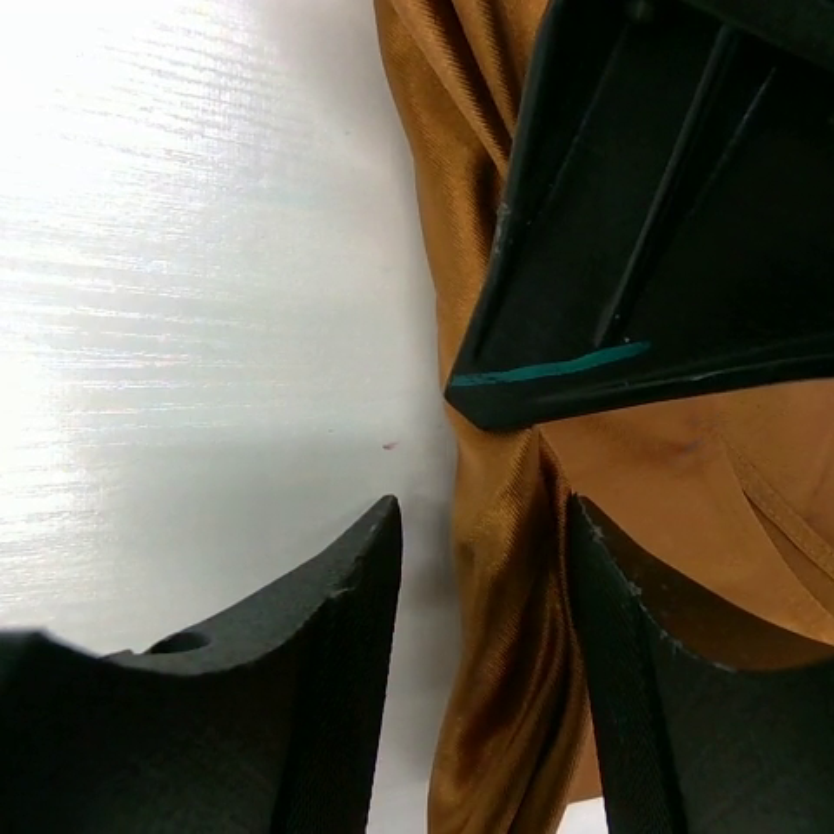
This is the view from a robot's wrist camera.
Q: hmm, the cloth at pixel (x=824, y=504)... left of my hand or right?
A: Confirmed: right.
